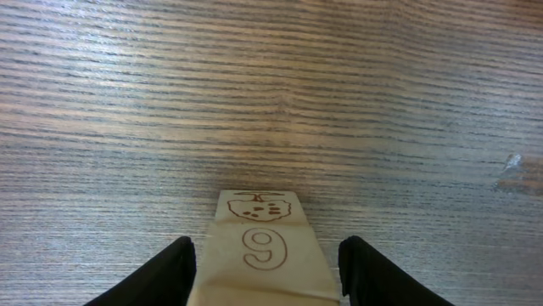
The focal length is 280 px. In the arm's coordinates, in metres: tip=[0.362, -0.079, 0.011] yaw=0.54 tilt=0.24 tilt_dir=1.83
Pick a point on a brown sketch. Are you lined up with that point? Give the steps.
Brown sketch: at (263, 240)
Where the gripper would land: (266, 221)
Gap right in the image ≈ -0.002 m
Gap up in the image ≈ 0.012 m, after correcting for the viewing angle (in raw pixels, the point is below the landing spot)
Image right, in the arm's axes = (cos(yaw), sin(yaw)) = (cos(0.54), sin(0.54)) = (0.858, 0.514)
Image up, in the arm's axes = (-sin(yaw), cos(yaw)) = (-0.514, 0.858)
Move = gap right × image right + gap up × image up = -0.002 × (0.858, 0.514) + 0.012 × (-0.514, 0.858) = (-0.008, 0.009) m
Target = tip + move = (0.362, -0.079) + (-0.008, 0.009) = (0.354, -0.070) m
Distance to move = √((-0.008)² + 0.009²) = 0.012 m
Lined up (within 0.02 m)? 0.012 < 0.02, so yes
